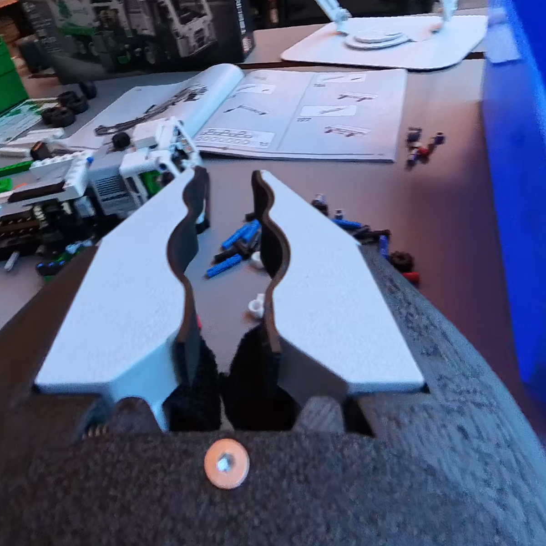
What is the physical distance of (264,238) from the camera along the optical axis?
10.7 cm

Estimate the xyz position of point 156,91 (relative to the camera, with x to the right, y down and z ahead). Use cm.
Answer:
(-16.4, -25.7, 46.0)

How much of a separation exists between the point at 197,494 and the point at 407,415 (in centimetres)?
3.5

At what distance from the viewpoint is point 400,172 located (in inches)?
10.81

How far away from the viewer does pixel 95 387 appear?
2.53 inches

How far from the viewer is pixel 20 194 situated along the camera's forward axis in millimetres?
221

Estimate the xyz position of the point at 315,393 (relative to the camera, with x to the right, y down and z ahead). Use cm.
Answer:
(0.7, 2.1, 7.3)

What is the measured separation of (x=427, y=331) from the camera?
7.9cm

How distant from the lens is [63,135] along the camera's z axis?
42.4cm

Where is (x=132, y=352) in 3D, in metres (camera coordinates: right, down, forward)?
(-0.027, 0.014, 0.069)

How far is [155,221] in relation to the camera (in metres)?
0.099

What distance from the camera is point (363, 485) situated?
0.055m

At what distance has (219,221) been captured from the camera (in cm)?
26.9
